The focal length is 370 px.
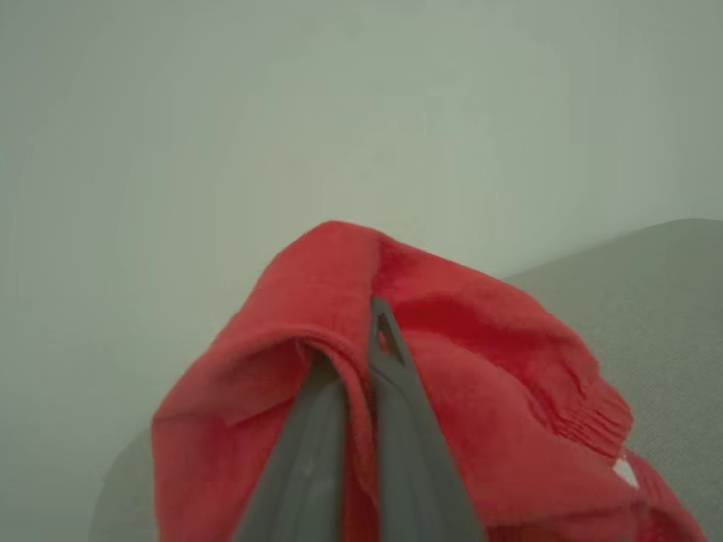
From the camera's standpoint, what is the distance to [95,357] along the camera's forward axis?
0.381 meters

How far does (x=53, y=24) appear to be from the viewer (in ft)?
0.937

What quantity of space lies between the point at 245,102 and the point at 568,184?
1.483 feet

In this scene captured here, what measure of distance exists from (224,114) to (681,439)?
1.479 feet

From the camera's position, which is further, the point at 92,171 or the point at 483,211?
the point at 483,211

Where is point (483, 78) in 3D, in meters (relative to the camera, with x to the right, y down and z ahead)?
(0.140, -0.220, 0.428)

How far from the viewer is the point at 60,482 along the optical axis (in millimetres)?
410

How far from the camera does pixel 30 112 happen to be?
299mm

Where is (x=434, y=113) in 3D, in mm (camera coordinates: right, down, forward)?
(83, -177, 422)

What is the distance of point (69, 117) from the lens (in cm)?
31.0

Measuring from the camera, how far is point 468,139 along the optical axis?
44.9 centimetres

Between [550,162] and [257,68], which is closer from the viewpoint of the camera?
[257,68]

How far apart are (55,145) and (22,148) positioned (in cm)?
2.3

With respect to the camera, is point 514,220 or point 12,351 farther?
point 514,220

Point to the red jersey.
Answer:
(498, 391)

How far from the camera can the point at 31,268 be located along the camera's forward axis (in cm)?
33.4

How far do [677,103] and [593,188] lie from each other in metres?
0.204

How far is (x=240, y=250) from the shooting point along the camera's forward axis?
0.400 meters
